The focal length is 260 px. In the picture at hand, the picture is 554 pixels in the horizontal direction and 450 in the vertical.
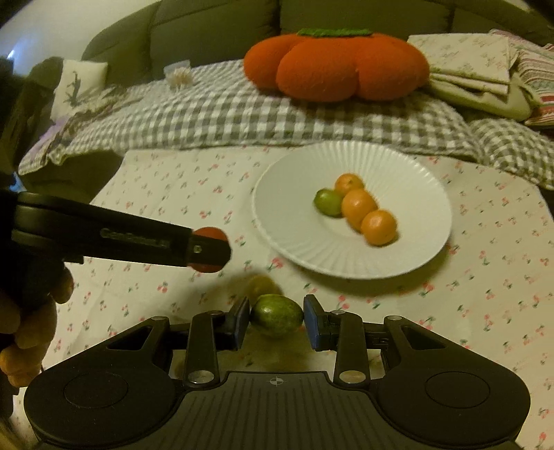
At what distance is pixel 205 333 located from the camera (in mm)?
80

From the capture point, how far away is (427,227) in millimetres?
228

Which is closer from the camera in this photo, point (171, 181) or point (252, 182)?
point (252, 182)

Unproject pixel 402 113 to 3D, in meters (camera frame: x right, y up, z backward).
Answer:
(0.207, 0.209, -0.357)

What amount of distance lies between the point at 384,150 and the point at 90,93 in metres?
1.283

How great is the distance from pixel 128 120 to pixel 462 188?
2.185ft

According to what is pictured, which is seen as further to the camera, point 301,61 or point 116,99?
point 116,99

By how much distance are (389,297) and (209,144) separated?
1.222ft

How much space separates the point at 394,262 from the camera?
204 millimetres

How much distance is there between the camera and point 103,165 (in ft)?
1.779

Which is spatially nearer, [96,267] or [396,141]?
[96,267]

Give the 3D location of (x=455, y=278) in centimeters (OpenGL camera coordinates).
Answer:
(17.9, -3.9, -21.4)

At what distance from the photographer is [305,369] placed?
18.7 cm

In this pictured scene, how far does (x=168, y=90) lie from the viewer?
2.106 ft

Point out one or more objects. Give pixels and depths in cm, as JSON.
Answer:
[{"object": "green fruit", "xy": [277, 314], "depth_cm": 12.5}, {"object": "plate", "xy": [294, 180], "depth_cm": 30.2}]

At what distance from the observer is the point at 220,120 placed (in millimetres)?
413

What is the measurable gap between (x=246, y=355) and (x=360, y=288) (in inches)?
4.65

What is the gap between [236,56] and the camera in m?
0.735
